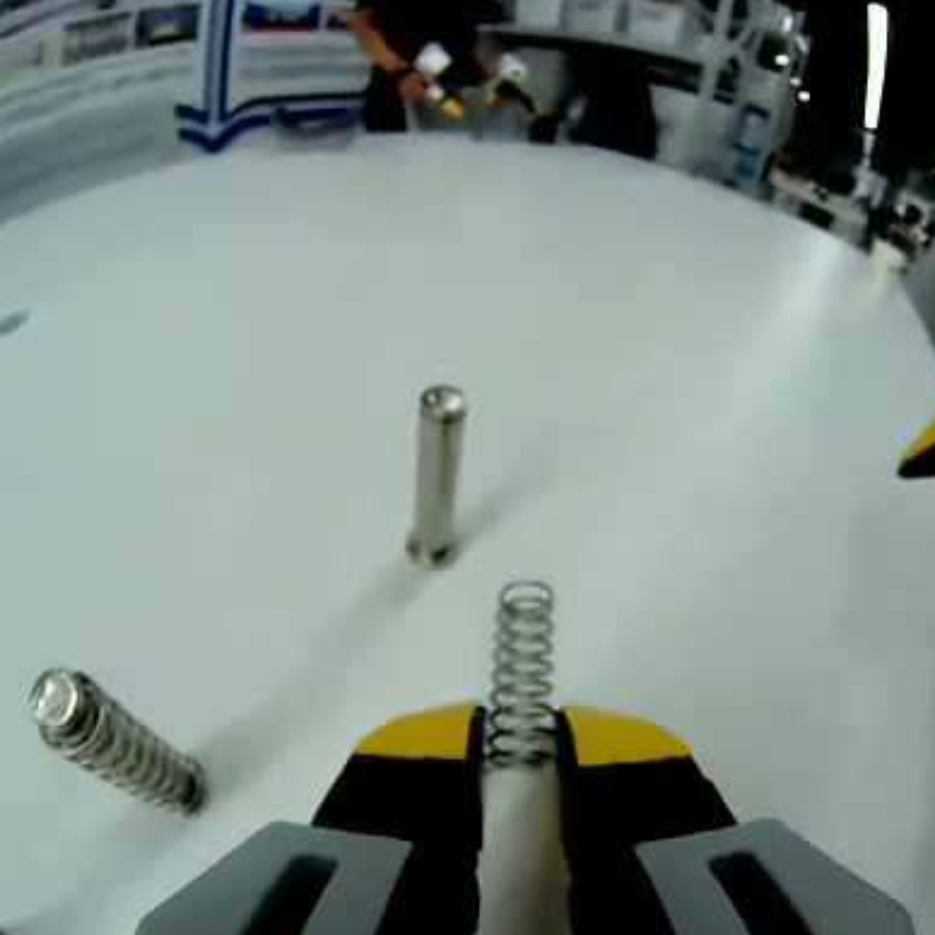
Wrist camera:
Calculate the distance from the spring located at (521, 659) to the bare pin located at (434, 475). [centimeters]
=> 5.6 centimetres
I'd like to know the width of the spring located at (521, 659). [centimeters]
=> 1.7 centimetres
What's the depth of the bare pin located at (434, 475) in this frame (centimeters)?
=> 13.2 centimetres
